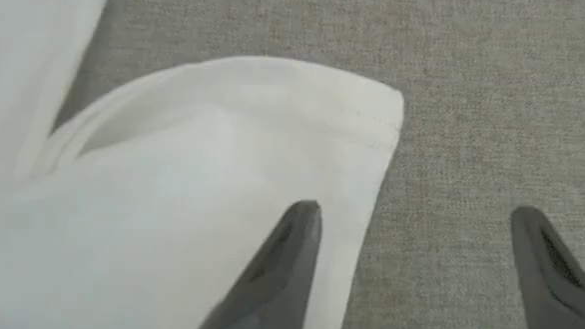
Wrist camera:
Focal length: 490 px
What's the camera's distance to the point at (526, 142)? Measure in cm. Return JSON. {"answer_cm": 13.4}
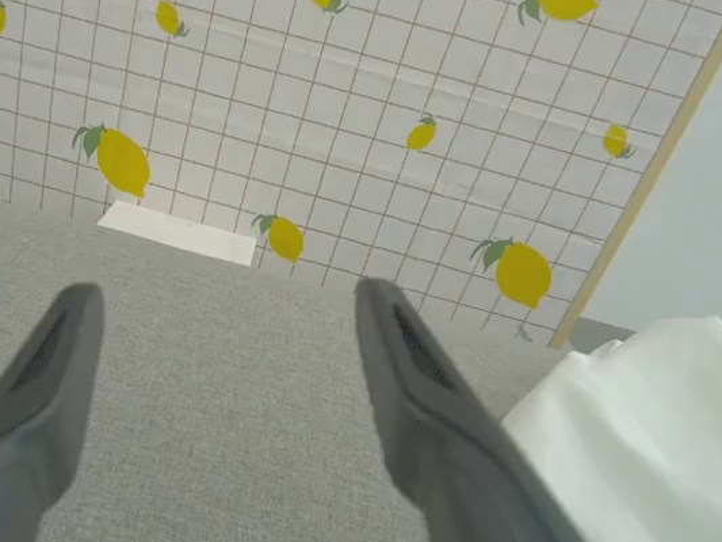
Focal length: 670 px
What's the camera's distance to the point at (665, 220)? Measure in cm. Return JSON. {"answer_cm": 119.2}
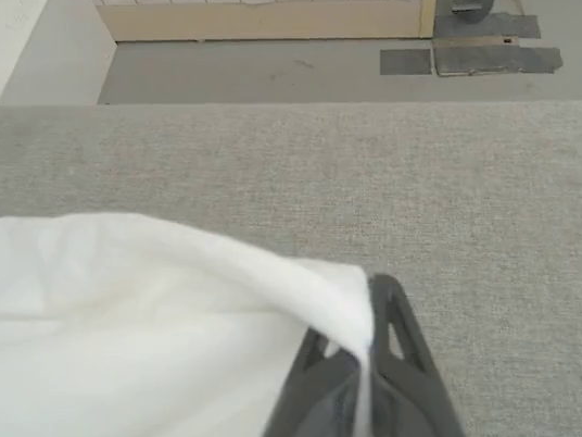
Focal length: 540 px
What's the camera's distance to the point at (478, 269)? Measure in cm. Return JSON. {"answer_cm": 18.8}
